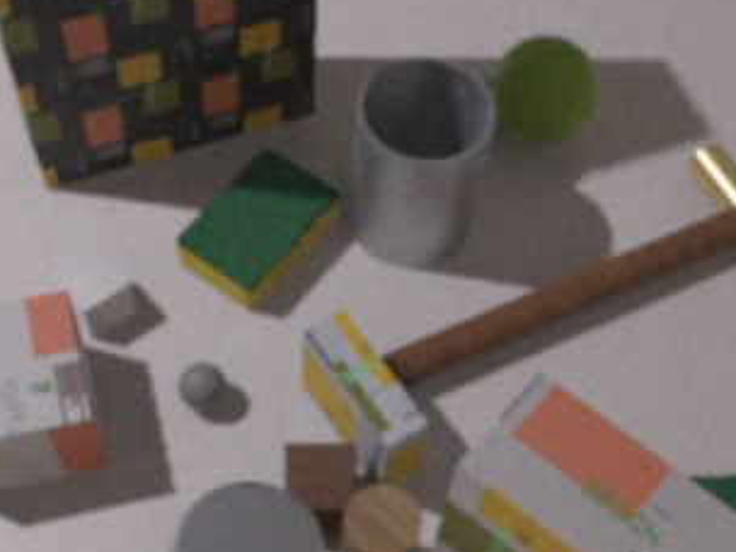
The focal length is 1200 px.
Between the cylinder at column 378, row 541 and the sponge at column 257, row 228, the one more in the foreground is the cylinder.
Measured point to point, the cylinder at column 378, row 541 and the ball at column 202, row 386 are 15.1 centimetres apart.
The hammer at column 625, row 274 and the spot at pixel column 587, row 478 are 28.7 centimetres apart.
